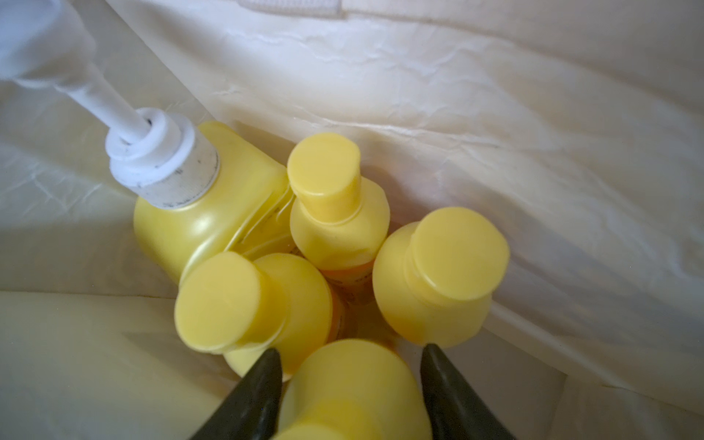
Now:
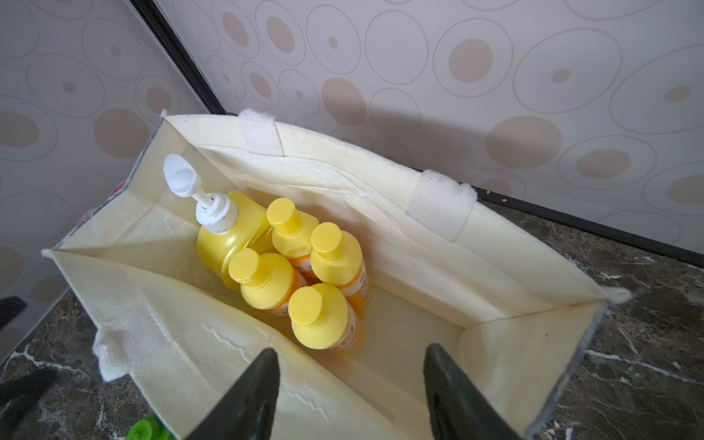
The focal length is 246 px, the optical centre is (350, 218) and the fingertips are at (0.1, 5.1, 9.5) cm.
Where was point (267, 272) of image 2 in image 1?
[279, 316]
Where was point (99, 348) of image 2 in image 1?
out of view
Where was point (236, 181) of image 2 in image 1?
[210, 104]
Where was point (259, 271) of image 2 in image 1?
[260, 318]
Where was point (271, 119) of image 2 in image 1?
out of view
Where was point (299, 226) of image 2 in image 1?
[357, 207]
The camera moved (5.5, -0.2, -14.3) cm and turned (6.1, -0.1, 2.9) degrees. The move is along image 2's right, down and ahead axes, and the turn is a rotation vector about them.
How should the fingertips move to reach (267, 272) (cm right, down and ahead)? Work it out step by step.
Same point in image 1: (279, 316)
Lens distortion: small
Without the rotation = (279, 316) rotated by (-6.1, 0.1, -2.9) degrees = (282, 351)
Parallax in y = 351 - 272 = 79 px
Pixels from centre = 351 - 218 = 133 px
Depth = (focal length * move down - pixels from centre * move ahead) / parallax = (246 * (-0.2) - 133 * (-14.3)) / 79 = (-49.2 - (-1901.9)) / 79 = 1852.7 / 79 = 23.5 cm
Right of the camera: about -7.9 cm
Down from the camera: about 4.8 cm
From the fingertips = (right, down, depth) - fingertips = (-7.9, 4.8, 23.5) - (0.1, 5.1, 9.5) = (-8.0, -0.3, 14.0) cm
Between the fingers? no
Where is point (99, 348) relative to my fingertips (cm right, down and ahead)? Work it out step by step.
Same point in image 1: out of view, so can't triangulate
Estimated depth: about 16.5 cm
Right of the camera: about -16.9 cm
Down from the camera: about 8.2 cm
From the fingertips = (right, down, depth) - fingertips = (-16.9, 8.2, 16.5) - (0.1, 5.1, 9.5) = (-17.0, 3.1, 7.0) cm
Between the fingers? no
